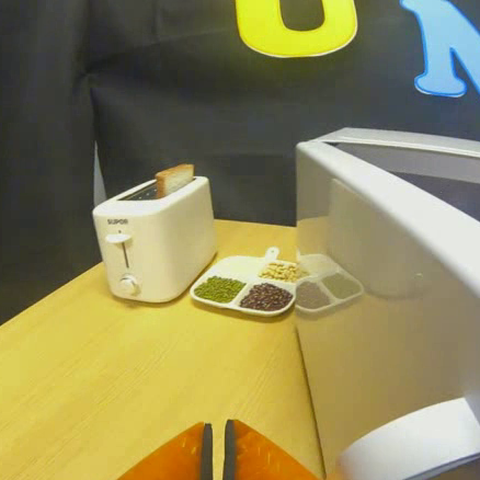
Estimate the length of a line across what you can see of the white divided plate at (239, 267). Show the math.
True size: about 13.5 cm
Edge pixels: (193, 299), (276, 280)
Size in pixels = sqrt((276 - 193)^2 + (299 - 280)^2) = 85 px
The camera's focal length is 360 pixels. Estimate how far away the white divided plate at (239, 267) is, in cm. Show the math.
Depth = focal length * true size / size in pixels = 360 * 13.5 / 85 = 57.2 cm
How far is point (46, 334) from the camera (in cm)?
48.1
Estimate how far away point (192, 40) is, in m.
0.68
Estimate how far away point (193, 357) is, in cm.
41.6
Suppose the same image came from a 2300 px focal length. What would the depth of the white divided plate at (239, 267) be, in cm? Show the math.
Depth = focal length * true size / size in pixels = 2300 * 13.5 / 85 = 365.3 cm
